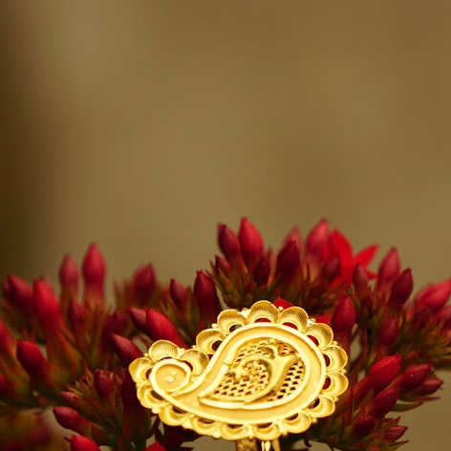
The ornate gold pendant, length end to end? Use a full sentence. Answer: Physically, the ornate gold pendant is about 1.1 in in length.
